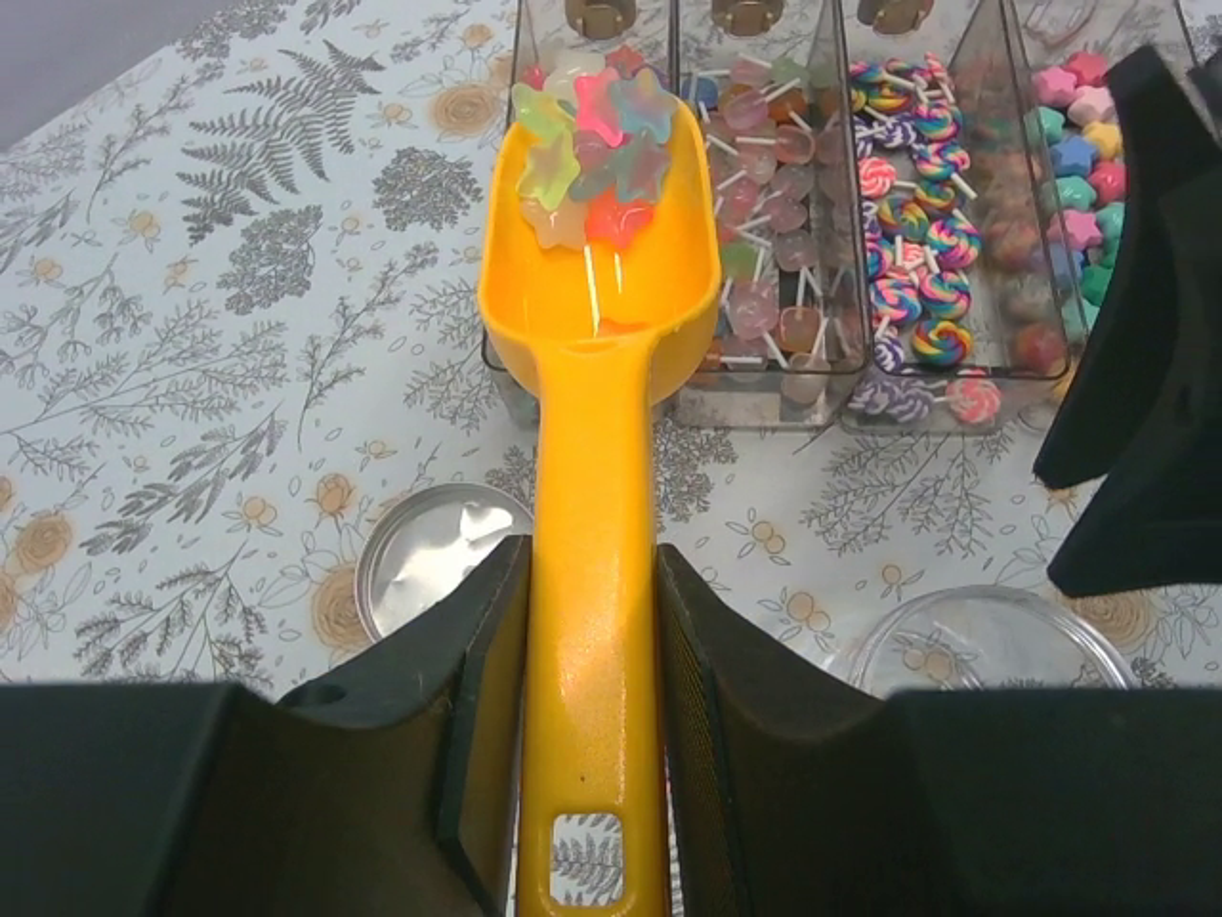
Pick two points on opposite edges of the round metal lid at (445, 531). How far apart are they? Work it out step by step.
Real size: about 8.0 cm
Edges: (355, 601), (498, 491)
Apparent size = sqrt((498 - 355)^2 + (601 - 491)^2) = 180 px
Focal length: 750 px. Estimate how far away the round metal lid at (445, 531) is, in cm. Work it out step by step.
Distance from the camera = focal length * real size / apparent size = 750 * 8.0 / 180 = 33.3 cm
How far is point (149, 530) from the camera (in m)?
0.355
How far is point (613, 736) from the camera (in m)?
0.113
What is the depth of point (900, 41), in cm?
40.3
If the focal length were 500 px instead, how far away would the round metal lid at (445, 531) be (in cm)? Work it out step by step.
Distance from the camera = focal length * real size / apparent size = 500 * 8.0 / 180 = 22.2 cm
